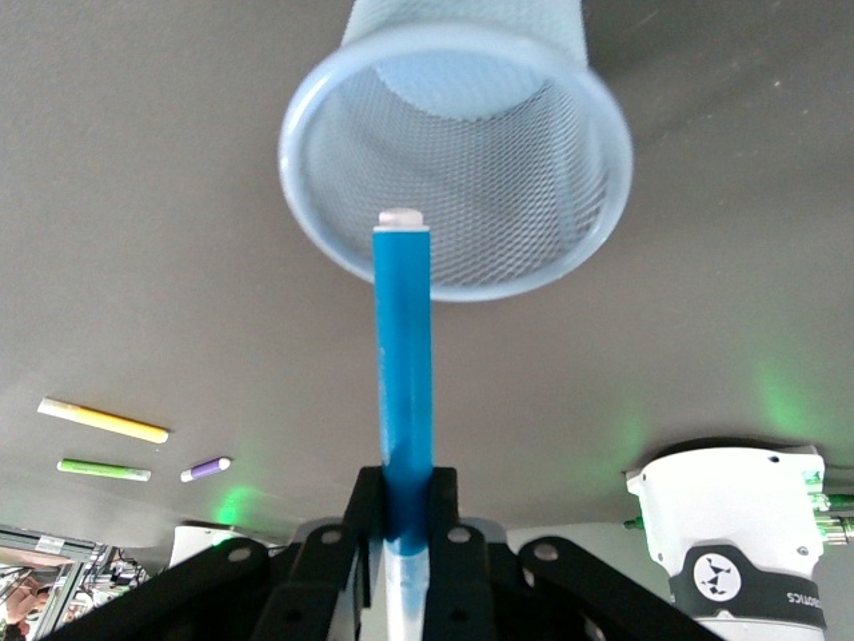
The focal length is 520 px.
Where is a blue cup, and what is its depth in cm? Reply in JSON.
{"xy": [454, 160], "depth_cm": 20.3}
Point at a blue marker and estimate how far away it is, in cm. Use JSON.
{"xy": [402, 361], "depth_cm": 13.3}
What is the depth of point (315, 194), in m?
0.14
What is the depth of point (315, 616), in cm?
8.6
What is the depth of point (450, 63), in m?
0.20
